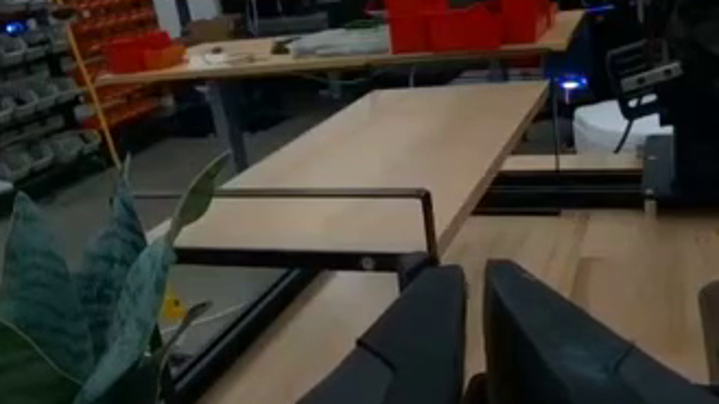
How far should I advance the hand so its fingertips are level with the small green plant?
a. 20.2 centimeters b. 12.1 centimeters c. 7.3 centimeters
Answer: b. 12.1 centimeters
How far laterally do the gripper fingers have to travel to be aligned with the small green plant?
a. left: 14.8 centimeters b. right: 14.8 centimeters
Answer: a. left: 14.8 centimeters
